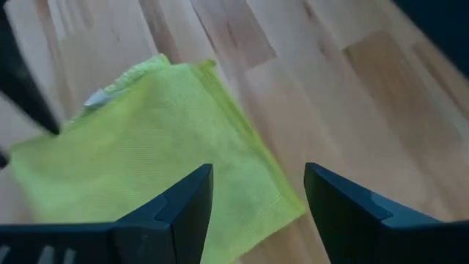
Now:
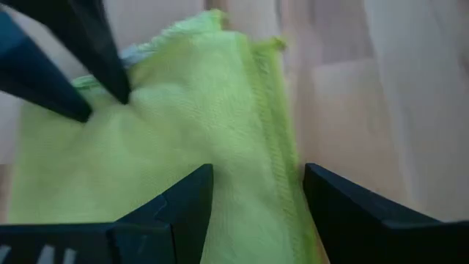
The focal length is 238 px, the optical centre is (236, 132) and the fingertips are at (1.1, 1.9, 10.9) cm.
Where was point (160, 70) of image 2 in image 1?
[138, 101]
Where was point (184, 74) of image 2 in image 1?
[160, 99]
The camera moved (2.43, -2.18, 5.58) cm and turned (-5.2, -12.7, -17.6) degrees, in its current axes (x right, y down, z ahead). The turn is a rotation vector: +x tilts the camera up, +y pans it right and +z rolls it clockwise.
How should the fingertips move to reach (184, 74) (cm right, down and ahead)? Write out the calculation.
Same point in image 1: (160, 99)
Lens distortion: small
Corrected for the turn = (160, 99) rotated by (5.2, 12.7, 17.6) degrees = (230, 65)
Disparity in x = 230 - 184 = 46 px
Pixels from centre = 230 - 236 = -6 px
Depth = (focal length * move right - pixels from centre * move ahead) / disparity = (238 * 2.43 - (-6) * 5.58) / 46 = (578.34 - (-33.48)) / 46 = 611.82 / 46 = 13.3 cm
Right of the camera = (x - centre x) * depth / focal length = (184 - 236) * 13.3 / 238 = -2.9 cm
Down from the camera = (y - centre y) * depth / focal length = (74 - 132) * 13.3 / 238 = -3.2 cm
Offset = (right, down, depth) - fingertips = (-2.9, -3.2, 13.3) - (1.1, 1.9, 10.9) = (-4.0, -5.1, 2.4) cm
If I closed now, would that point be between the fingertips? no
